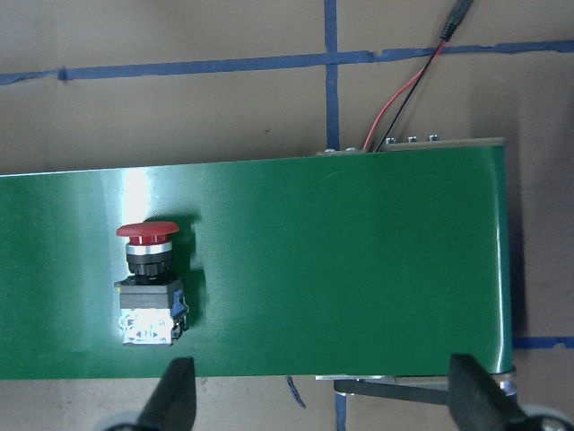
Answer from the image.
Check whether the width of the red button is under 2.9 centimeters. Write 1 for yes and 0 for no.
1
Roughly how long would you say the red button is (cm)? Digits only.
3.9
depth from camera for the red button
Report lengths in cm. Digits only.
27.8
